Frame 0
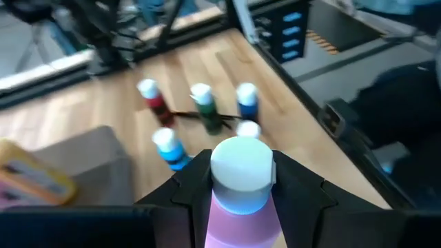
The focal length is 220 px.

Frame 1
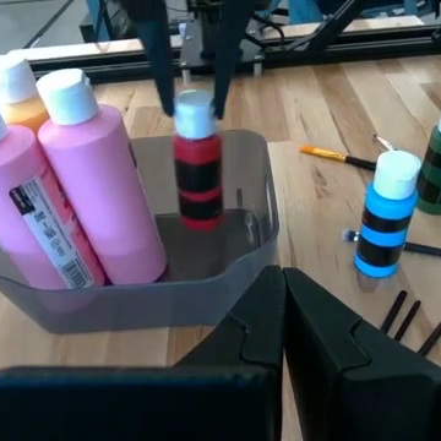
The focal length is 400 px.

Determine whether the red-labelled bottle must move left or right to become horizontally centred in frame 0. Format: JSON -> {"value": "right"}
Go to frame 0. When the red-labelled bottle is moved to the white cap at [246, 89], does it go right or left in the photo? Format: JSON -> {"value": "right"}
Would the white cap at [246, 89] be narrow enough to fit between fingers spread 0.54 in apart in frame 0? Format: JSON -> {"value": false}
